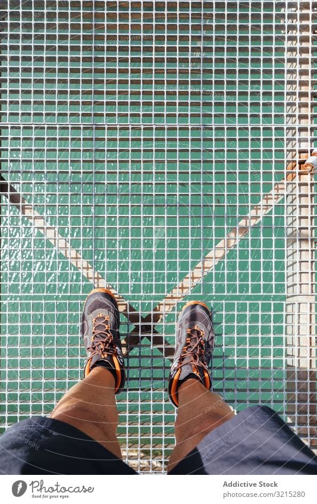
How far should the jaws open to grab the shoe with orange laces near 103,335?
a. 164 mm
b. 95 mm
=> b.
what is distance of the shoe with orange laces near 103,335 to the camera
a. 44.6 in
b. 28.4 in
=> a.
